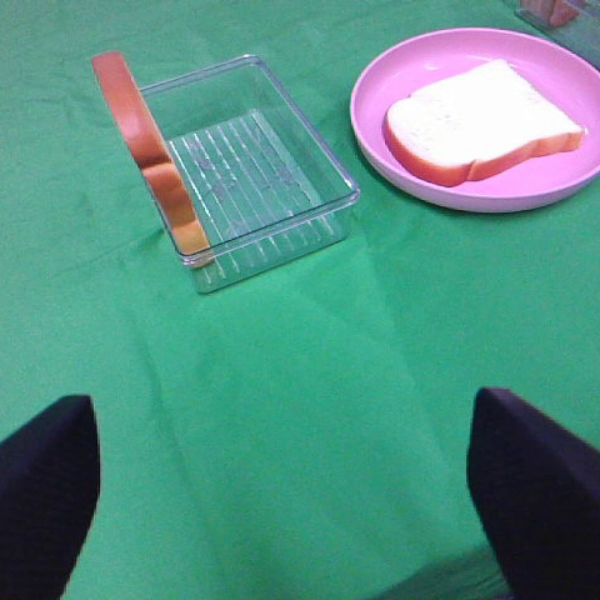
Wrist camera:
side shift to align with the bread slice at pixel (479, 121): 16.3 centimeters to the right
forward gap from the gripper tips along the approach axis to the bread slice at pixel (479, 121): 39.9 centimeters
